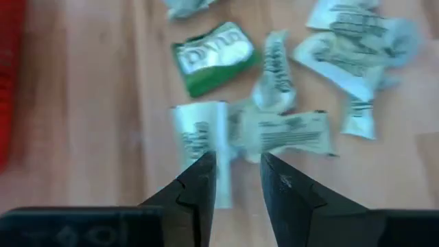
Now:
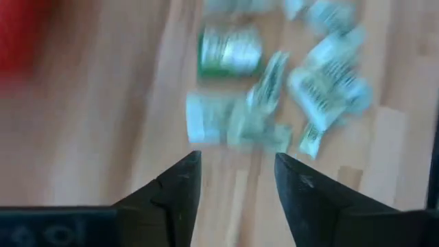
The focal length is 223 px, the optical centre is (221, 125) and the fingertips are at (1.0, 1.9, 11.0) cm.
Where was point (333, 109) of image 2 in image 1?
[370, 70]
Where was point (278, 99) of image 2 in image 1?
[295, 85]
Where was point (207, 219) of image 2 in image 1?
out of view
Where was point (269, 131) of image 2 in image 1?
[296, 125]
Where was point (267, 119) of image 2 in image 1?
[289, 111]
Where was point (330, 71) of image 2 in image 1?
[345, 27]
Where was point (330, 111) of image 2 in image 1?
[368, 74]
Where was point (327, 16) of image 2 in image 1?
out of view
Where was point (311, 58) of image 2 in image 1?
[313, 23]
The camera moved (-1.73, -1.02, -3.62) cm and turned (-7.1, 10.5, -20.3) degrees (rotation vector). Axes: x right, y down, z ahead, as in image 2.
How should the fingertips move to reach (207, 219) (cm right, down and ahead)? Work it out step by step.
In image 1: out of view, so can't triangulate
Estimated depth ≈ 17.2 cm
Right of the camera = (x − centre x) × depth ÷ focal length = (207 − 221) × 17.2 ÷ 223 = -1.1 cm
Down from the camera = (y − centre y) × depth ÷ focal length = (219 − 125) × 17.2 ÷ 223 = 7.3 cm
Offset = (right, down, depth) − fingertips = (-1.1, 7.3, 17.2) − (1.0, 1.9, 11.0) = (-2.1, 5.4, 6.2) cm
Would the fingertips close on that exact spot? no
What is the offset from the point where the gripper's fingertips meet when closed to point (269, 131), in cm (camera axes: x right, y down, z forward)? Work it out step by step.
In image 1: (296, 125)
Lens distortion: small
Without the rotation = (296, 125) rotated by (7.1, -10.5, 20.3) degrees = (254, 116)
Disparity in x = 254 − 269 = -15 px
Pixels from centre = 254 − 221 = 33 px
Depth = (focal length × move right − pixels from centre × move ahead) ÷ disparity = (223 × (-1.73) − 33 × (-3.62)) ÷ (-15) = (-385.79 − (-119.46)) ÷ (-15) = -266.33 ÷ (-15) = 17.8 cm
Right of the camera = (x − centre x) × depth ÷ focal length = (269 − 221) × 17.8 ÷ 223 = 3.8 cm
Down from the camera = (y − centre y) × depth ÷ focal length = (131 − 125) × 17.8 ÷ 223 = 0.5 cm
Offset = (right, down, depth) − fingertips = (3.8, 0.5, 17.8) − (1.0, 1.9, 11.0) = (2.8, -1.4, 6.8) cm
Would the fingertips close on that exact spot? no
